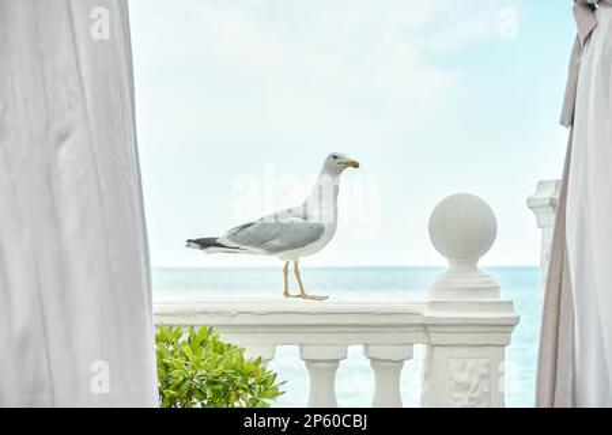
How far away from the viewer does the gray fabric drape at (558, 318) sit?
3.25 m.
